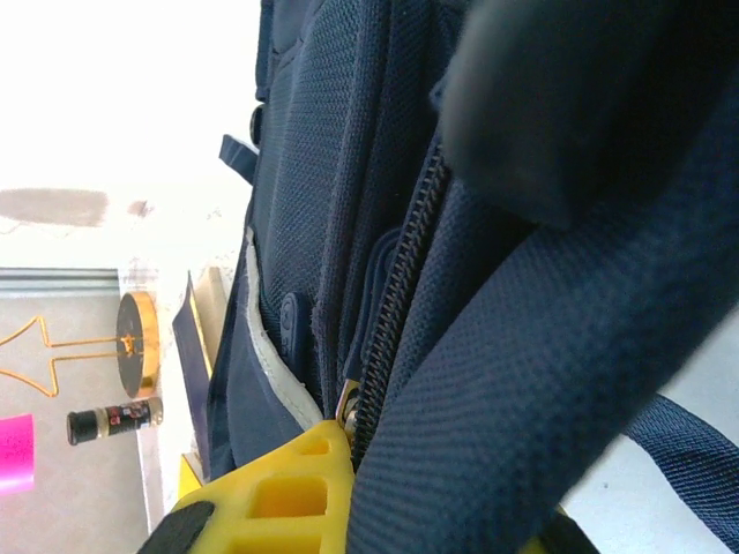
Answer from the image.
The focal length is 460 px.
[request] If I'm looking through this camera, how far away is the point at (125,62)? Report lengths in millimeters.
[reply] It's about 439 millimeters away.
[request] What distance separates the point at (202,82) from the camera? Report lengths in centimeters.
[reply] The point at (202,82) sits about 48.9 centimeters away.
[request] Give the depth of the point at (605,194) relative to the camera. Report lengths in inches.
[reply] Estimated at 1.9 inches.
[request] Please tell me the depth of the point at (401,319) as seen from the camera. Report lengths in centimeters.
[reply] Roughly 7.4 centimeters.
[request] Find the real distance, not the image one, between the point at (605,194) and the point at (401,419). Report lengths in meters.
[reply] ~0.038 meters
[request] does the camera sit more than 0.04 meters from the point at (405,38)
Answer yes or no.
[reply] Yes.
